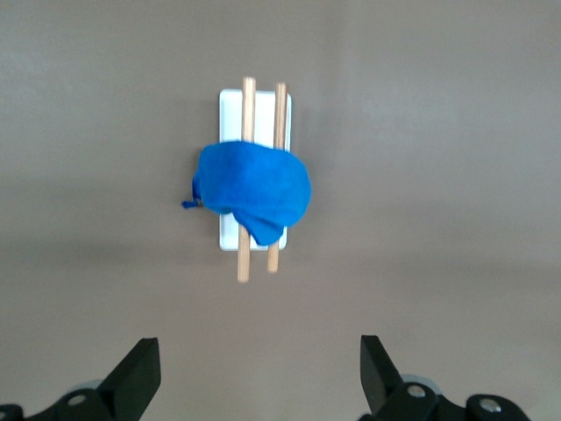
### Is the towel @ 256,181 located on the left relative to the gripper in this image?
yes

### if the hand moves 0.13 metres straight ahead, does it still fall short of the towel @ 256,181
yes

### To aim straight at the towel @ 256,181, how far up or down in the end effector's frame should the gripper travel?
up 0.079 metres

